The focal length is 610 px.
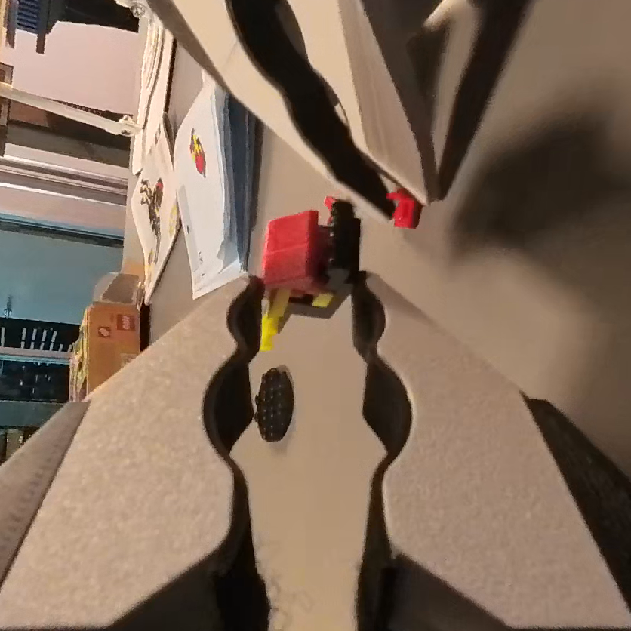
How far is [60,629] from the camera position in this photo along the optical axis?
6.2cm

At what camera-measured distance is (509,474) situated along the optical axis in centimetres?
8.1

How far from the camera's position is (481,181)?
0.163m

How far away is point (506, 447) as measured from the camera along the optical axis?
0.086m

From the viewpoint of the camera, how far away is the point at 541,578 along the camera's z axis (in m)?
0.068

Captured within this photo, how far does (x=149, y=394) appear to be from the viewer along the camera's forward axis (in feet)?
0.313

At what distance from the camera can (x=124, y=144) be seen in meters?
2.886

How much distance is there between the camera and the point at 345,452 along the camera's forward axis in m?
0.207
